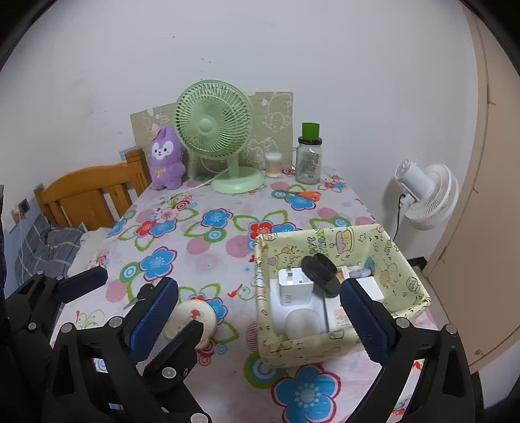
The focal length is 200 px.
The green cap located at (309, 159) and the light green desk fan located at (214, 130) differ in depth, and the closer of them is the light green desk fan.
Relative to the camera, the black round disc-shaped cap located at (320, 272) sits at a depth of 9.5 inches.
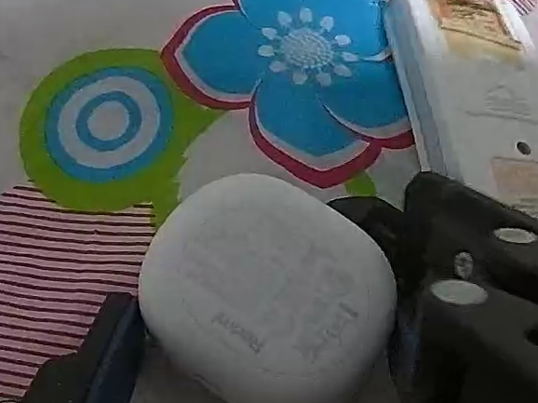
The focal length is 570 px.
Relative to the camera, the rounded grey-white case located at (268, 297) sits at a depth of 4.1 inches.
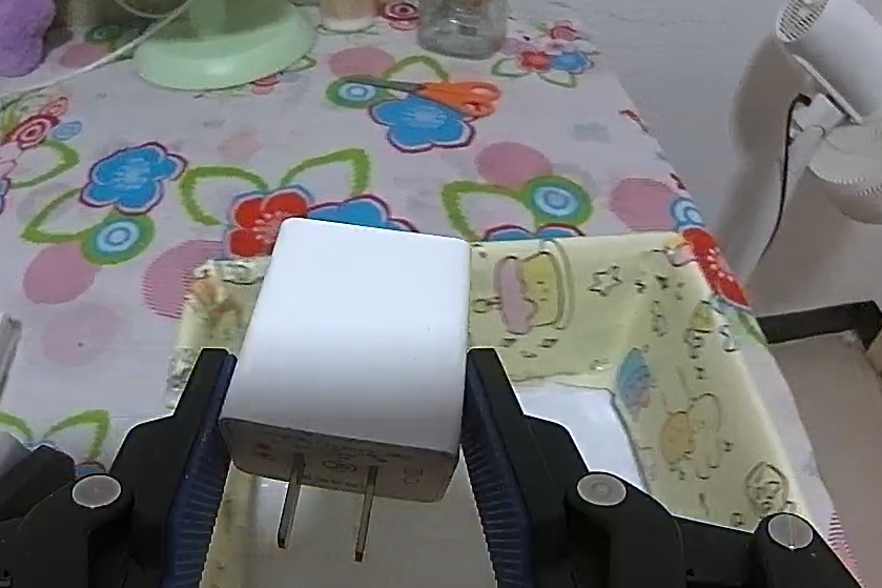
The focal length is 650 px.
Relative to the camera, the floral tablecloth located at (141, 176) sits at a depth of 17.7 inches.
